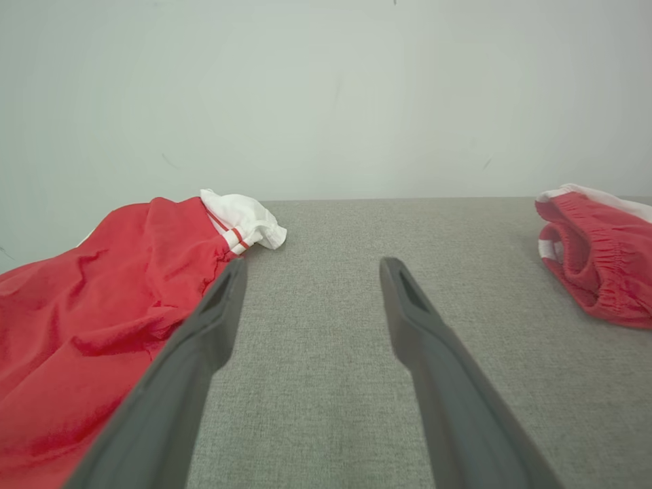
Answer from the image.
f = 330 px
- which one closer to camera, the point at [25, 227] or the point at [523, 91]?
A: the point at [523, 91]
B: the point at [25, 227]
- A
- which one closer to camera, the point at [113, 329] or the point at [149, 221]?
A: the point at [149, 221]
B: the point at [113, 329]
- B
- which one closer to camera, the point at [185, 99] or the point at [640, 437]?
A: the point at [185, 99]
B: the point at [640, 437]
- B
